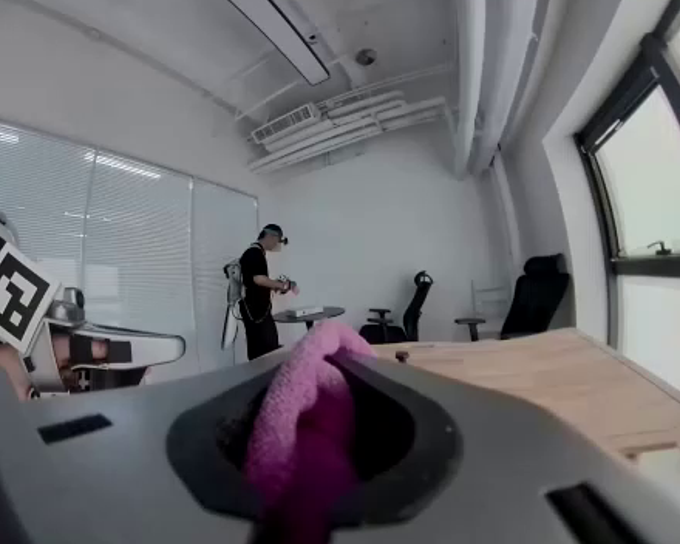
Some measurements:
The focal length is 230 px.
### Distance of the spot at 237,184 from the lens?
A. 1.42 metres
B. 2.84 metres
B. 2.84 metres

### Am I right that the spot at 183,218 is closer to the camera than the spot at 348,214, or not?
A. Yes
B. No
A. Yes

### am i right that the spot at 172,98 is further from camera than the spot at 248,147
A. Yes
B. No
B. No

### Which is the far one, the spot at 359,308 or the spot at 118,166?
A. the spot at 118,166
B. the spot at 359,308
B. the spot at 359,308

